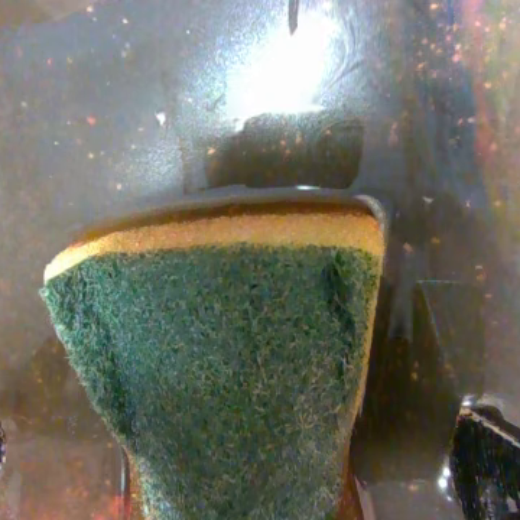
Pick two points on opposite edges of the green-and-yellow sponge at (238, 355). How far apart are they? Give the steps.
Physical size: about 5.0 cm
Endpoints: (67, 355), (369, 355)
Size in pixels = 369 - 67 = 302 px
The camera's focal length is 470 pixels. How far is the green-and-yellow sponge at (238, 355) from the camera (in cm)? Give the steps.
Distance = focal length * physical size / size in pixels = 470 * 5.0 / 302 = 7.8 cm
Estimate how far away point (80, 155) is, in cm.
9.1
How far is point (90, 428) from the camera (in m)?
0.101
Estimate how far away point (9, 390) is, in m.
0.101
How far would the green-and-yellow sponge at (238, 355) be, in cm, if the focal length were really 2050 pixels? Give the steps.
Distance = focal length * physical size / size in pixels = 2050 * 5.0 / 302 = 33.9 cm
